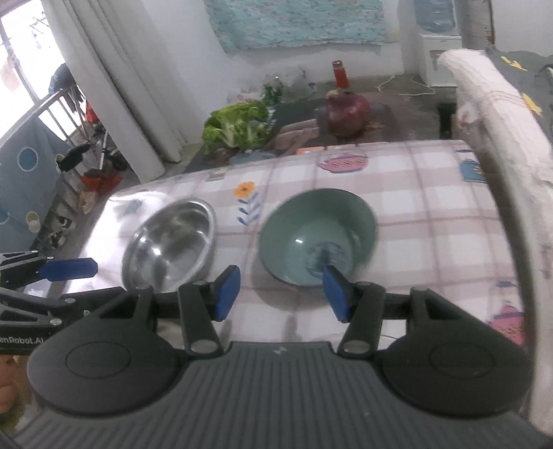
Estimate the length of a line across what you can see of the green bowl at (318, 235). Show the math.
Actual span ≈ 11.5 cm
Edge pixels: (259, 255), (375, 219)
Span in the image = √((375 - 259)² + (255 - 219)²) = 121 px
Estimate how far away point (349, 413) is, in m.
0.036
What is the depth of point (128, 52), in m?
1.250
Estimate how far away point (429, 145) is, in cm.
35.2
